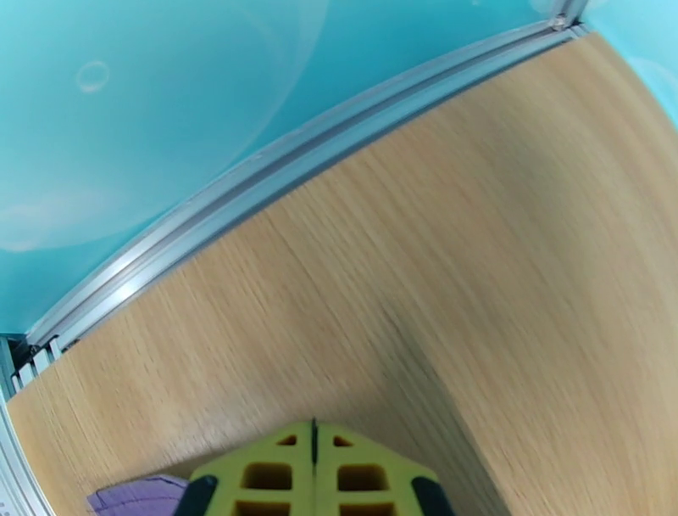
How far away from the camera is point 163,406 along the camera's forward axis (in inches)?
7.15

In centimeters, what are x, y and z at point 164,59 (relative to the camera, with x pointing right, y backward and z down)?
(-8.1, -15.1, -10.5)

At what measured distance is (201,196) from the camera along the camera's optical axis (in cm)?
25.6

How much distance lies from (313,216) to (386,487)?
0.154m

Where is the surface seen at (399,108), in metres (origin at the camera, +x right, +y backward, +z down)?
(0.057, -0.232, -0.108)

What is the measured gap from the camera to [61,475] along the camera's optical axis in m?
0.174

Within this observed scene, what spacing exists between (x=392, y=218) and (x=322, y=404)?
10.7cm

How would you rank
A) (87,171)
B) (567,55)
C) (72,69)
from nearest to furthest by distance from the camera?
(72,69) → (87,171) → (567,55)

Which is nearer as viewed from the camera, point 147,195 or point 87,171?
point 87,171

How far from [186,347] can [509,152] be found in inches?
9.12

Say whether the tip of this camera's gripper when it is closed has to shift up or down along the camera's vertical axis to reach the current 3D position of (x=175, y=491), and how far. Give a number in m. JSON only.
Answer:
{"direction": "down", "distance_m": 0.085}

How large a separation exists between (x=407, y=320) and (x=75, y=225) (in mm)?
224

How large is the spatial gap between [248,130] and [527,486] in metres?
0.301

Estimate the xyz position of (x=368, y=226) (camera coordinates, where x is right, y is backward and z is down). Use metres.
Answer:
(0.027, -0.194, -0.019)

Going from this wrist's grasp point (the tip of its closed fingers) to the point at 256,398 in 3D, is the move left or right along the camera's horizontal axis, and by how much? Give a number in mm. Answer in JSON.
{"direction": "left", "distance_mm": 36}

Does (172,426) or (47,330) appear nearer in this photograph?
(172,426)

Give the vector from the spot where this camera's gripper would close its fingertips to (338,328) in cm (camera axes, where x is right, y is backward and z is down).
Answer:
(0.8, -9.3, -1.3)

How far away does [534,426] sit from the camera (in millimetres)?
157

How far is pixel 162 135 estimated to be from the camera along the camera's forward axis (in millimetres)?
196

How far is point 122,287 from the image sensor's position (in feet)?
0.768

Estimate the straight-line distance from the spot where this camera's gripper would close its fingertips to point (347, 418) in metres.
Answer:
0.088

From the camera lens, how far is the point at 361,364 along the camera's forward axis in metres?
0.178

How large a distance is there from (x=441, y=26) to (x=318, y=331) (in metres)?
0.263

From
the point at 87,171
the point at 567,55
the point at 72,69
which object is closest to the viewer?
the point at 72,69

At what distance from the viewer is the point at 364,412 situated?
17.1cm

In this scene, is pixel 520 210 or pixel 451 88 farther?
pixel 451 88

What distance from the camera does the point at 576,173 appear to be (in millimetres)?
189
